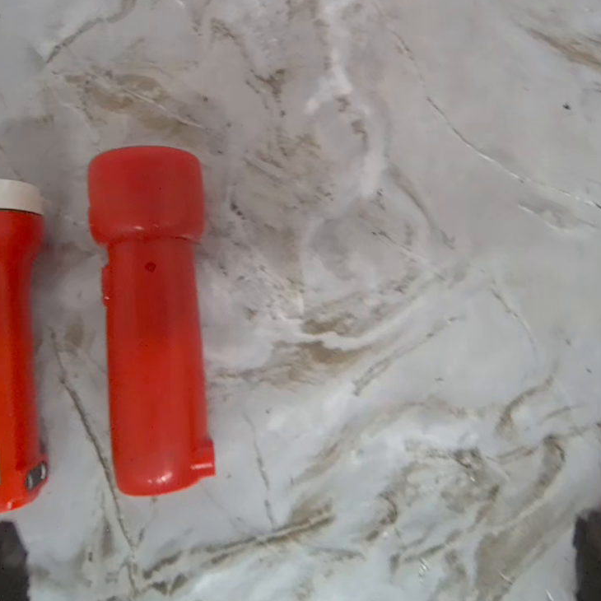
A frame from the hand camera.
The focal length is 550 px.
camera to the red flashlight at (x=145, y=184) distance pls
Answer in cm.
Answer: Somewhere near 20.8 cm.
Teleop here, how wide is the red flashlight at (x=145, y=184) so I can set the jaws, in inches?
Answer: Looks like 1.3 in.
